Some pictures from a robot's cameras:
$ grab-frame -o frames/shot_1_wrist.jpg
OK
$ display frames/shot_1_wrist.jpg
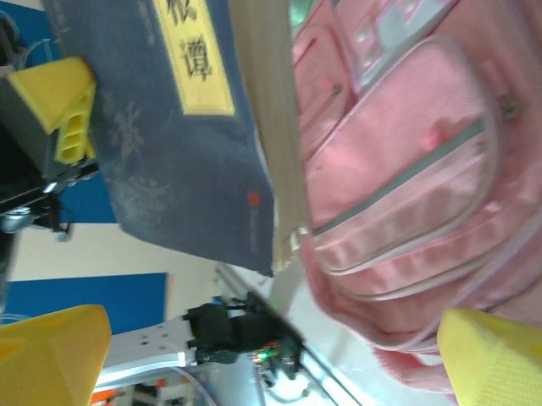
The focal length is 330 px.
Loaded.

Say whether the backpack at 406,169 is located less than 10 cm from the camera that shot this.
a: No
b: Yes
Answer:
a
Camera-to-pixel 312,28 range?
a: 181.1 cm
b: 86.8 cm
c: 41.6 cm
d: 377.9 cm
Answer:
c
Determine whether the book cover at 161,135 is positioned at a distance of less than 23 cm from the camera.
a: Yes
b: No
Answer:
a
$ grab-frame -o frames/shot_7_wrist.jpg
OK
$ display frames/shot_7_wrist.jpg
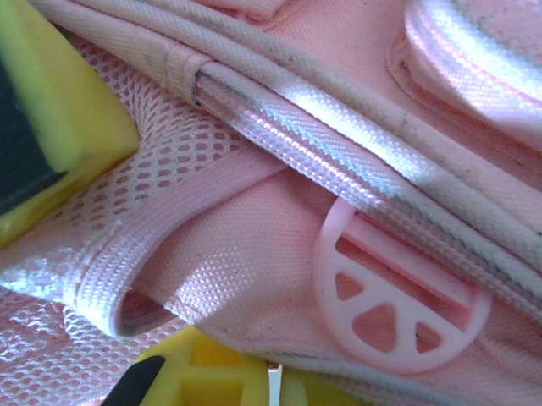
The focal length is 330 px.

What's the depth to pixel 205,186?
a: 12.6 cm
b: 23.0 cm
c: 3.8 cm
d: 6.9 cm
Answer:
d
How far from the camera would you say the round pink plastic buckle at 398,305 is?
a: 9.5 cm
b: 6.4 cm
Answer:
b
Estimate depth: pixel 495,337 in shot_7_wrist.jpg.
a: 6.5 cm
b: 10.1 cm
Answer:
a
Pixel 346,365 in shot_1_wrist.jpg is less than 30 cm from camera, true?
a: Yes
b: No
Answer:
b
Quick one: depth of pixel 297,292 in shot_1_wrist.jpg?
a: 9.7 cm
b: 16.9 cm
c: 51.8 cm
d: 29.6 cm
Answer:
c
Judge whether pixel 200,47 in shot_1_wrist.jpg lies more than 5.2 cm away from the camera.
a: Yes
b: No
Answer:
a
